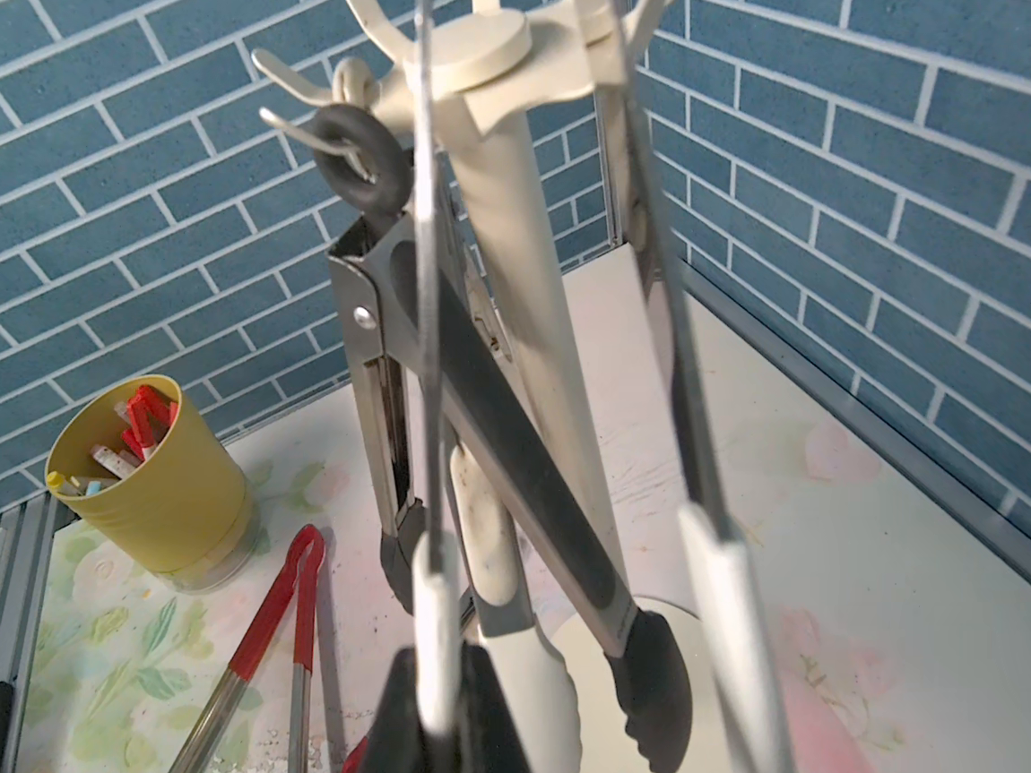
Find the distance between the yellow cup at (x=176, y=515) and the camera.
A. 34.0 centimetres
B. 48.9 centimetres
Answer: B
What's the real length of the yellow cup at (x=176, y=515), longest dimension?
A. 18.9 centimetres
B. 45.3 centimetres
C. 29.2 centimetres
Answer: A
